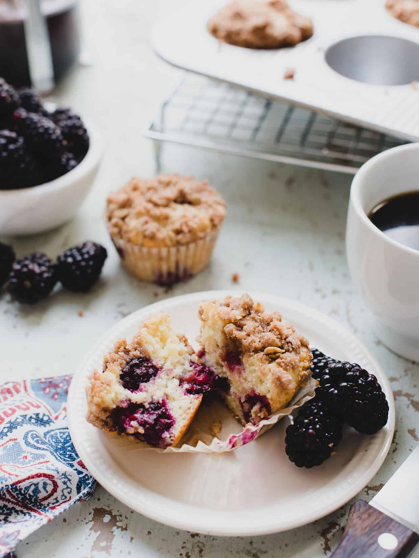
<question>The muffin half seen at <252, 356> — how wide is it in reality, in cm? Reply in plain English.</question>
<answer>It measures about 6.5 centimeters.</answer>
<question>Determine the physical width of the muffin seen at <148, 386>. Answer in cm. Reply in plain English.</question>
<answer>Approximately 6.1 centimeters.</answer>
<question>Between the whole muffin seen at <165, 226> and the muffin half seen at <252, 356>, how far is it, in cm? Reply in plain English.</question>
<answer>Somewhere around 13.3 centimeters.</answer>
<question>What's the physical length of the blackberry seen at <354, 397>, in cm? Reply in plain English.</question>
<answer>I'd say 4.1 centimeters.</answer>
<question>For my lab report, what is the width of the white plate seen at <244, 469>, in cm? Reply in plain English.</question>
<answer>It measures about 15.9 centimeters.</answer>
